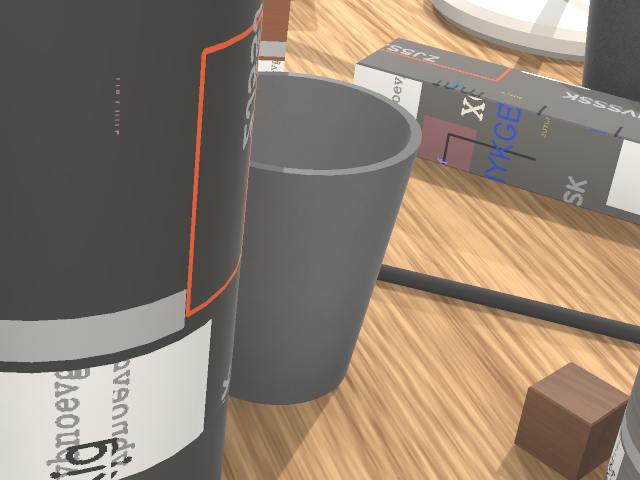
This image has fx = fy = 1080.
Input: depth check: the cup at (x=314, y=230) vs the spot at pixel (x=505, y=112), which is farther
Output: The spot at pixel (x=505, y=112)
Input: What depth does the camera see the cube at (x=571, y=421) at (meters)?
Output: Roughly 0.294 m
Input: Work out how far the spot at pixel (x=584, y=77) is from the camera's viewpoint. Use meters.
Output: Roughly 0.519 m
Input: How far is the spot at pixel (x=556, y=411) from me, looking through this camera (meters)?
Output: Roughly 0.297 m
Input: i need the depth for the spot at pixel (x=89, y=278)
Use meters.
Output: Roughly 0.197 m
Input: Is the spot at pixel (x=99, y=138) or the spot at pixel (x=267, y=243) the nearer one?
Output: The spot at pixel (x=99, y=138)
